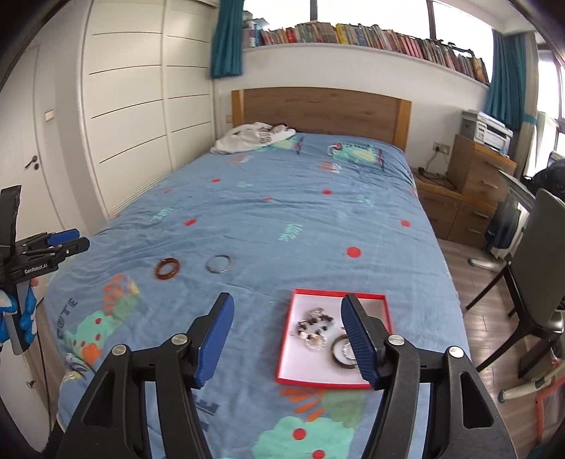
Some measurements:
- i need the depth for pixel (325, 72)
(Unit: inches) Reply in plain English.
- Seen from the camera, pixel (325, 72) lies at a depth of 54.3 in.
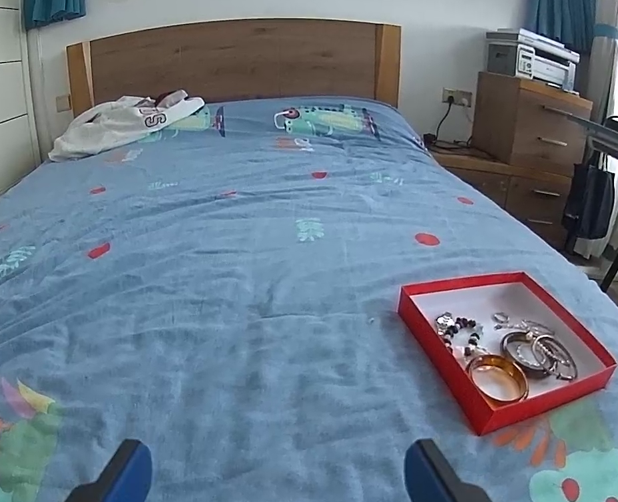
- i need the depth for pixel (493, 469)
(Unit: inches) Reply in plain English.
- Seen from the camera, pixel (493, 469) lies at a depth of 11.5 in.
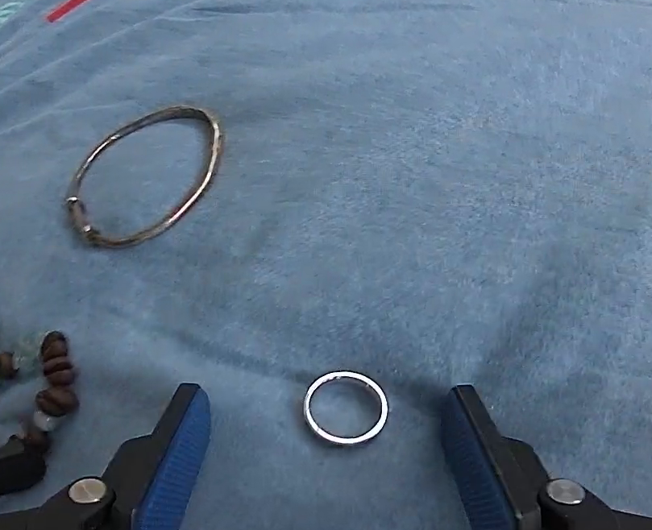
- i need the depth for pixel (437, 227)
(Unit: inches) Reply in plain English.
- Seen from the camera, pixel (437, 227) lies at a depth of 5.4 in.
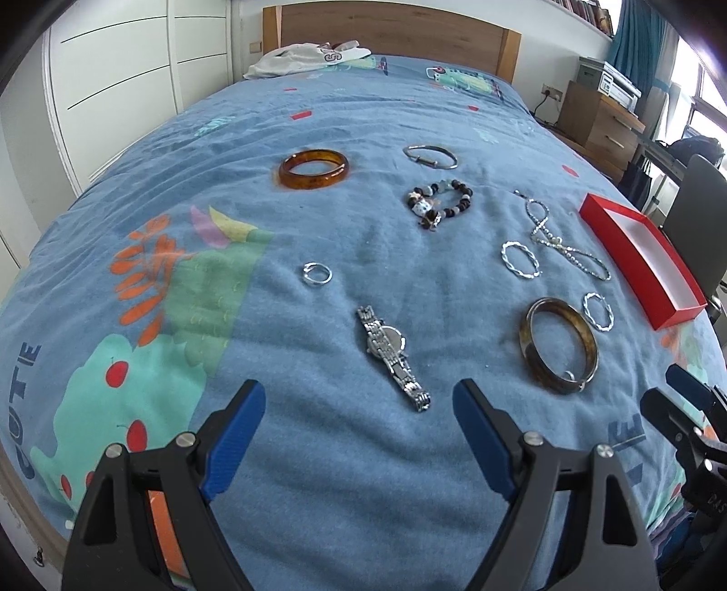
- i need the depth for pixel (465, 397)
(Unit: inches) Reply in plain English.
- Seen from the camera, pixel (465, 397) lies at a depth of 3.9 in.
